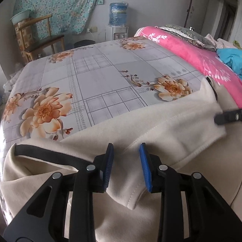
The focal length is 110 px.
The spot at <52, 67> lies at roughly 27.8 cm from the camera.
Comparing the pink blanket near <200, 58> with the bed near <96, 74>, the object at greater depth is the pink blanket.
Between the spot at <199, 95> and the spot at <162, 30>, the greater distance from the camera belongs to the spot at <162, 30>.
